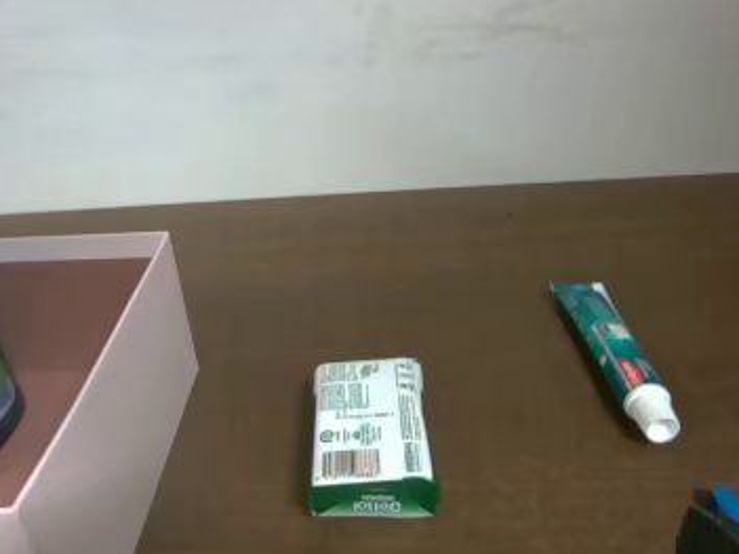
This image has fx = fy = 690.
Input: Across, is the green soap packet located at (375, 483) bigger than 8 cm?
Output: nope
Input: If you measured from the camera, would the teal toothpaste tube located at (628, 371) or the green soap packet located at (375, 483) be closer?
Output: the green soap packet
